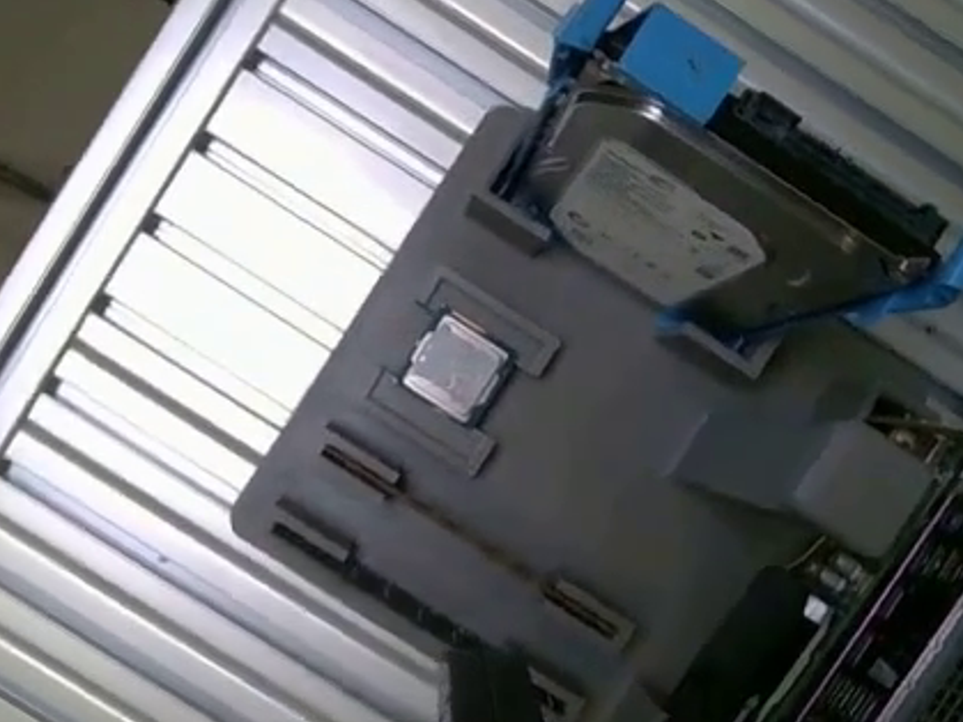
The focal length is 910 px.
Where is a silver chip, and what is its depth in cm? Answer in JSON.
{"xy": [458, 366], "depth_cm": 35.8}
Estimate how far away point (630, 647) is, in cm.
37.4
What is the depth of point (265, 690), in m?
0.381
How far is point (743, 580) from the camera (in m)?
0.375
